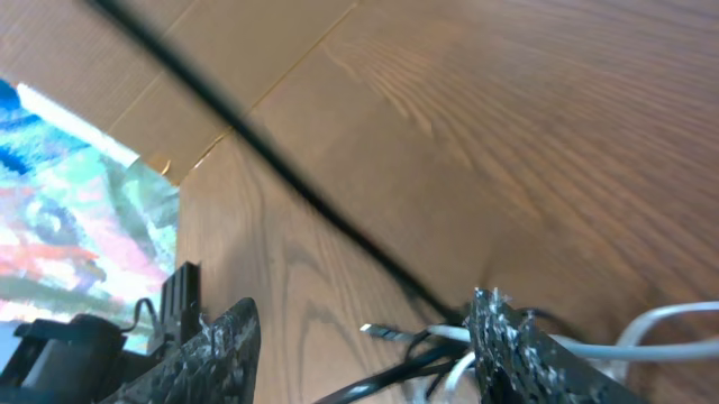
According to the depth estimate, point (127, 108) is 29.9 in from the camera.
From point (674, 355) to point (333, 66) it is 24.5 in.
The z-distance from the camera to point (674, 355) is 7.4 in.
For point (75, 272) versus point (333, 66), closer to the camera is point (333, 66).
